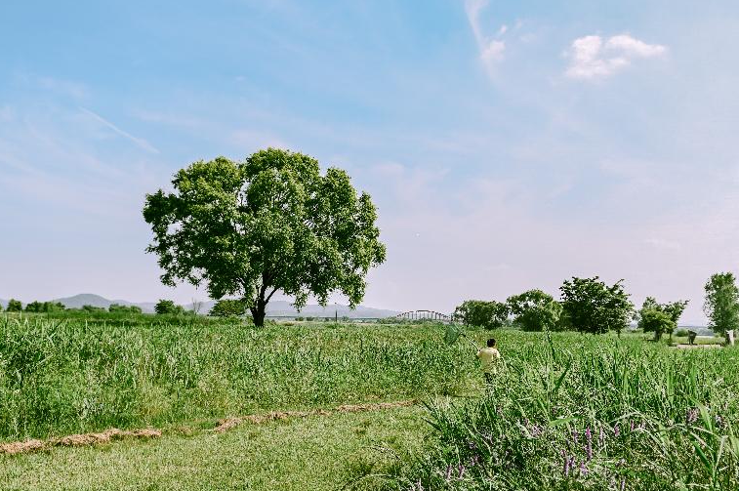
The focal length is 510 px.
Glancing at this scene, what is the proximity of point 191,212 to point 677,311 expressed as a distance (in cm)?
7398

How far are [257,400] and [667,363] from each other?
10289 millimetres

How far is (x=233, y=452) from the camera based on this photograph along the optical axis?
9691 millimetres

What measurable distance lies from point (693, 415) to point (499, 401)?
2.03 metres

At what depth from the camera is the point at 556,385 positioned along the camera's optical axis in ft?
20.8

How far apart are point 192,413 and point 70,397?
2.77m

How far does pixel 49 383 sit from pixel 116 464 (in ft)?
12.4

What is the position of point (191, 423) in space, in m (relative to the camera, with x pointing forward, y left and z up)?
(12.26, 4.26, -4.27)

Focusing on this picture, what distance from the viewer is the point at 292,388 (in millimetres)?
14928

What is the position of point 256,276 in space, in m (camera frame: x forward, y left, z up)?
(37.13, 8.20, -2.28)

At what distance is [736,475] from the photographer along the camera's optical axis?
3747mm

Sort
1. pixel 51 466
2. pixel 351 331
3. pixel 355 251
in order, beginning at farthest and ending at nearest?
pixel 355 251
pixel 351 331
pixel 51 466

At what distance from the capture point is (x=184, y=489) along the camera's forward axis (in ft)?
25.0

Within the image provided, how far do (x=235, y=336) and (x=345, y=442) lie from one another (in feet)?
31.2

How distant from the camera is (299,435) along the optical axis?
36.1ft

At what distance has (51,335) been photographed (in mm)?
12848

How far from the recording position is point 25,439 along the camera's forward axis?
10.4m

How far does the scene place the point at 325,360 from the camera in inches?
662

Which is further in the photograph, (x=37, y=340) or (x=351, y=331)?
(x=351, y=331)

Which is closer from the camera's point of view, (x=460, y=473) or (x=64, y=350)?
(x=460, y=473)

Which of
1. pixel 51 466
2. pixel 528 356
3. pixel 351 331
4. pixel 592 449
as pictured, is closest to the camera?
pixel 592 449

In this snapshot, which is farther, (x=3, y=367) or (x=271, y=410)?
(x=271, y=410)

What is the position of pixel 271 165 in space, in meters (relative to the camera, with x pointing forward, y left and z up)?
(39.41, 7.49, 6.13)
